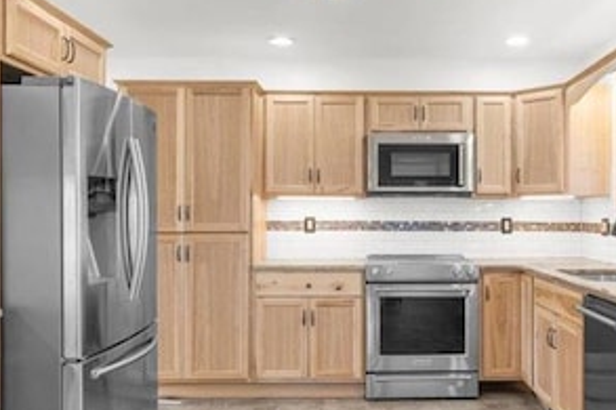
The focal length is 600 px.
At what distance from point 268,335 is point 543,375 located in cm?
186

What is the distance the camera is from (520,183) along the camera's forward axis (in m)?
4.43

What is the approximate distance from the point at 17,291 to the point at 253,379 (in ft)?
6.96

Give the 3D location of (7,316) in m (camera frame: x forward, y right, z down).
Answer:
(2.46, -1.13, 0.43)

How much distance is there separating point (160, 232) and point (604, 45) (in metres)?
3.49

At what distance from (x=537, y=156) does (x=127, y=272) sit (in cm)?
307

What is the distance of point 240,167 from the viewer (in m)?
4.27

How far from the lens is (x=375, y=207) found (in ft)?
15.8

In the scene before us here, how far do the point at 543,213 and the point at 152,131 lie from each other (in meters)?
3.15

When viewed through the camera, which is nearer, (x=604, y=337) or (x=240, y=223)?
(x=604, y=337)

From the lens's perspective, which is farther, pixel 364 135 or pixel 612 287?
pixel 364 135

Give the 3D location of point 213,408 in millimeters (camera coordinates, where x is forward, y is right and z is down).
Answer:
(4111, -613, 1375)

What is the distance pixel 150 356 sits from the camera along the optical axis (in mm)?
3068

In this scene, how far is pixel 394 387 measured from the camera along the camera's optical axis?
13.4ft

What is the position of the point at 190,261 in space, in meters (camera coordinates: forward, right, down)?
(4.28, -0.79, 0.40)

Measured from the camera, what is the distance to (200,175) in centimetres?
430

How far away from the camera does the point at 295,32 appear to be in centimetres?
420

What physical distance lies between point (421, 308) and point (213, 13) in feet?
7.77

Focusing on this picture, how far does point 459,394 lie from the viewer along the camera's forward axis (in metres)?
4.05

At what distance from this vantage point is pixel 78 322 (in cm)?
246
